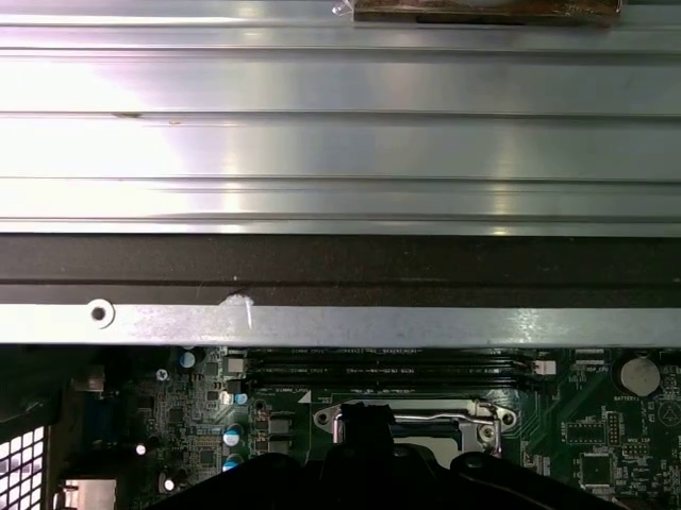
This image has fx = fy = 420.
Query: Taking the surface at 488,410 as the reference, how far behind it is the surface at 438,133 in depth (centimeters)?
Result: 4 cm farther.
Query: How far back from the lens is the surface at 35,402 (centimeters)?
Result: The surface at 35,402 sits about 15 cm away.
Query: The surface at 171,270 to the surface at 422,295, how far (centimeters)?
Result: Looks like 4 cm.
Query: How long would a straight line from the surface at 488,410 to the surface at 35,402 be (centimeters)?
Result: That's roughly 20 cm.
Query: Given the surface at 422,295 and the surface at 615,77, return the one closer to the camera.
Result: That's the surface at 422,295.
